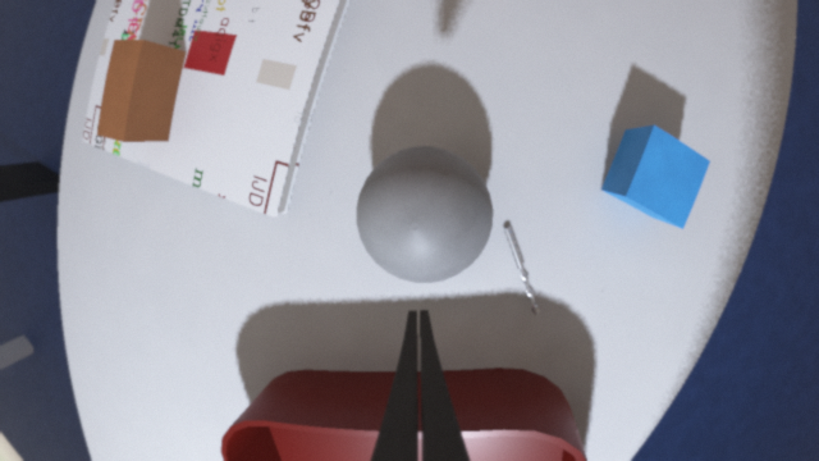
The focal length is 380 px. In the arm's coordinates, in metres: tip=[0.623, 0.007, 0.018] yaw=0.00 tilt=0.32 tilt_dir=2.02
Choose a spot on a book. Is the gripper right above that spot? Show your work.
Book: at (229, 91)
Going straight down, the gripper lands at: (436, 267)
Error right in the picture: about -0.131 m
Error up in the picture: about 0.095 m
Picture right, in the arm's axes = (cos(yaw), sin(yaw)) = (cos(0.00), sin(0.00)) = (1.000, 0.000)
Picture up, in the arm's axes = (-sin(yaw), cos(yaw)) = (0.000, 1.000)
Move = error right * picture right + error up * picture up = -0.131 * (1.000, 0.000) + 0.095 * (0.000, 1.000) = (-0.131, 0.095) m
New position = tip + move = (0.623, 0.007) + (-0.131, 0.095) = (0.492, 0.102) m
Length of the move = sqrt((-0.131)^2 + 0.095^2) = 0.162 m
Lined up (within 0.02 m)? 0.162 >= 0.02, so no
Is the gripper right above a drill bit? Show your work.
Drill bit: at (520, 266)
Going straight down, the gripper lands at: (436, 267)
Error right in the picture: about 0.043 m
Error up in the picture: about -0.015 m
Picture right, in the arm's axes = (cos(yaw), sin(yaw)) = (cos(0.00), sin(0.00)) = (1.000, 0.000)
Picture up, in the arm's axes = (-sin(yaw), cos(yaw)) = (0.000, 1.000)
Move = error right * picture right + error up * picture up = 0.043 * (1.000, 0.000) + (-0.015) * (0.000, 1.000) = (0.043, -0.015) m
New position = tip + move = (0.623, 0.007) + (0.043, -0.015) = (0.666, -0.008) m
Length of the move = sqrt(0.043^2 + (-0.015)^2) = 0.046 m
Lined up (within 0.02 m)? 0.046 >= 0.02, so no
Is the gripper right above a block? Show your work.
Block: at (657, 174)
Going straight down, the gripper lands at: (436, 267)
Error right in the picture: about 0.108 m
Error up in the picture: about 0.041 m
Picture right, in the arm's axes = (cos(yaw), sin(yaw)) = (cos(0.00), sin(0.00)) = (1.000, 0.000)
Picture up, in the arm's axes = (-sin(yaw), cos(yaw)) = (0.000, 1.000)
Move = error right * picture right + error up * picture up = 0.108 * (1.000, 0.000) + 0.041 * (0.000, 1.000) = (0.108, 0.041) m
New position = tip + move = (0.623, 0.007) + (0.108, 0.041) = (0.731, 0.048) m
Length of the move = sqrt(0.108^2 + 0.041^2) = 0.116 m
Lined up (within 0.02 m)? 0.116 >= 0.02, so no
